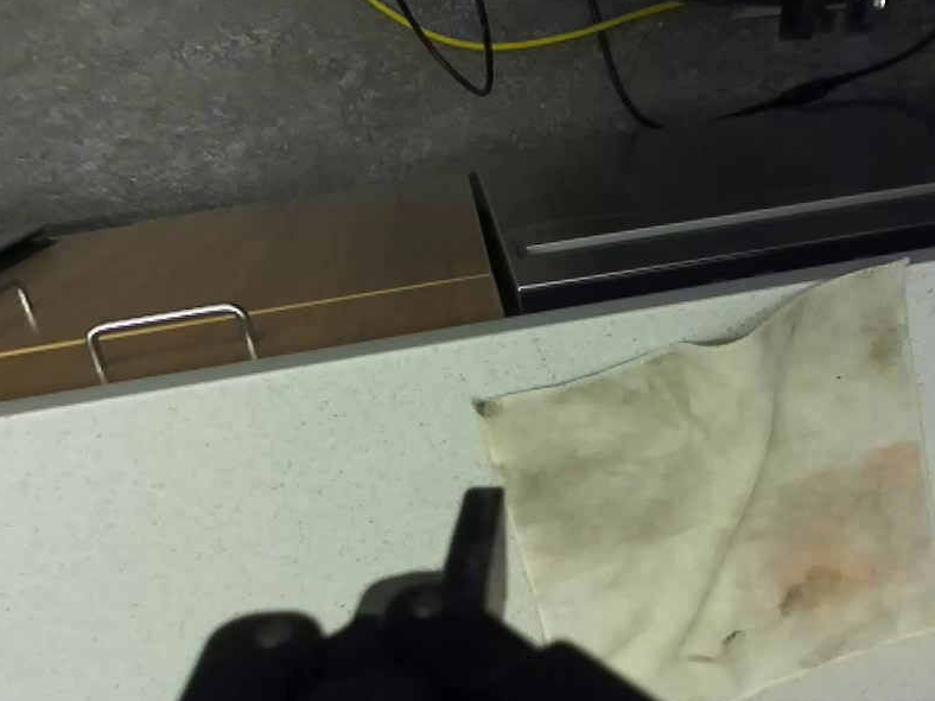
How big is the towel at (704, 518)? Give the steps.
Physical span: about 27.6 cm
Edges: (529, 579), (922, 443)
Span in the image = sqrt((922 - 529)^2 + (579 - 443)^2) = 416 px
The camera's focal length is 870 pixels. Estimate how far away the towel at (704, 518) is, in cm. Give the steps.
Distance = focal length * physical span / span in the image = 870 * 27.6 / 416 = 57.7 cm
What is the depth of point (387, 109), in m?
1.320
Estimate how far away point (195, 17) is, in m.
1.237
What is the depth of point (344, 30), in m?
1.269
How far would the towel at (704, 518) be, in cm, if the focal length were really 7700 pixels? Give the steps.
Distance = focal length * physical span / span in the image = 7700 * 27.6 / 416 = 510.9 cm
